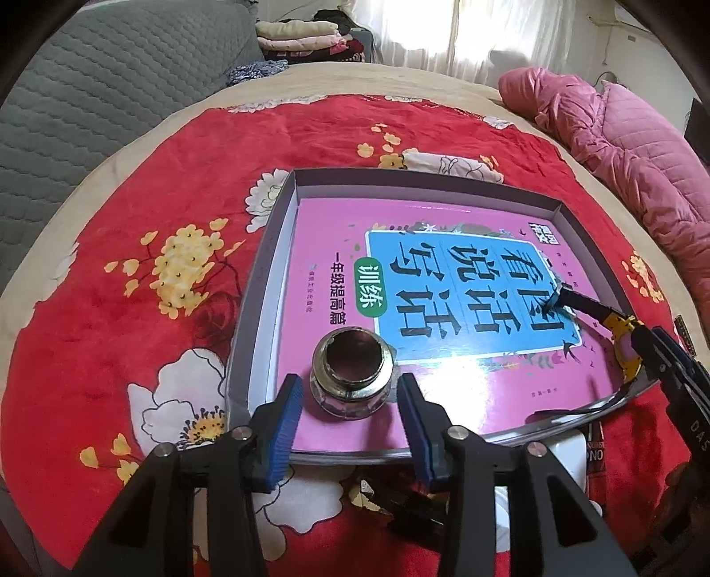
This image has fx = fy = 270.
Prompt: Give me the range from the camera to pixel (x=422, y=328). Tell me briefly.
Response: The picture puts pixel (x=422, y=328) at a depth of 165 mm.

Prompt: Pixel (x=187, y=147) and the shallow grey box at (x=283, y=230): which one is nearer to the camera? Answer in a sentence.
Response: Between pixel (x=187, y=147) and the shallow grey box at (x=283, y=230), the one closer to the camera is the shallow grey box at (x=283, y=230).

Prompt: depth of pixel (x=171, y=345)
Tell me briefly.
Response: The depth of pixel (x=171, y=345) is 153 mm.

Prompt: What's the camera depth reading for pixel (x=196, y=149)? Answer in a sentence.
Response: By my estimate, pixel (x=196, y=149) is 323 mm from the camera.

Prompt: Checking: how far is the pink book at (x=329, y=248) from the shallow grey box at (x=283, y=230)? Answer in a sentence.
Response: distance from the pink book at (x=329, y=248) to the shallow grey box at (x=283, y=230) is roughly 39 mm

Prompt: Distance between pixel (x=422, y=328) and pixel (x=196, y=149) please
Tell me briefly.
Response: The 3D distance between pixel (x=422, y=328) and pixel (x=196, y=149) comes to 421 mm.

Prompt: Calculate the distance from pixel (x=390, y=418) to pixel (x=171, y=345). Tell me briefly.
Response: Between pixel (x=390, y=418) and pixel (x=171, y=345), the distance is 147 mm.

Prompt: Is pixel (x=509, y=111) set back farther from the camera than the pink book at (x=329, y=248)? True or false?
Response: true

